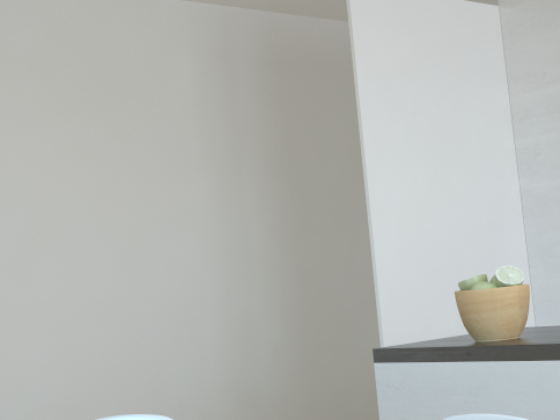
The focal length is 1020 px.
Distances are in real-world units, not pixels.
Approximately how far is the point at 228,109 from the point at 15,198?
4.21 ft

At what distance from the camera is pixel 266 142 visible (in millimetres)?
5605

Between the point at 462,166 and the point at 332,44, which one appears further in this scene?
the point at 332,44

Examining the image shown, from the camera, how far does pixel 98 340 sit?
4883 mm

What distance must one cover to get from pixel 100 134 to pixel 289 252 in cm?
125

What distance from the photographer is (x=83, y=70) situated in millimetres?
4996

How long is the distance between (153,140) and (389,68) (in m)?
1.41

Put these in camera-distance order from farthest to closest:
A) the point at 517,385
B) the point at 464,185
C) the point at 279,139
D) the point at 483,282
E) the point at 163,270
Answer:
the point at 279,139 > the point at 163,270 > the point at 464,185 > the point at 483,282 > the point at 517,385

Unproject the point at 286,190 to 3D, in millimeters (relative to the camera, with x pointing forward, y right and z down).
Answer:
(5647, 37, -109)

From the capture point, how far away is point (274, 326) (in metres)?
5.49

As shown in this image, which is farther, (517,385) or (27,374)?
(27,374)

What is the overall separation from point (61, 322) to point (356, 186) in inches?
77.6

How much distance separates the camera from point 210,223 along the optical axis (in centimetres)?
532

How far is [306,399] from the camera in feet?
18.2

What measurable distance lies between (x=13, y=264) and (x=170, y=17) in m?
1.53

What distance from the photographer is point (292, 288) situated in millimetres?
5592

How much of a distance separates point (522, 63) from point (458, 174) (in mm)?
663

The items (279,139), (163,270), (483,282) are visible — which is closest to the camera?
(483,282)

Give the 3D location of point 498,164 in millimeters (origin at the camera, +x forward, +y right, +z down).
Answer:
(4685, 1011, -209)

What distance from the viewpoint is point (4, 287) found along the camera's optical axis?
15.2ft

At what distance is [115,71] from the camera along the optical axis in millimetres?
5098

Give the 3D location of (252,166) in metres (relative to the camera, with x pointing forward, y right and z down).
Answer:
(5.53, -0.14, -0.24)
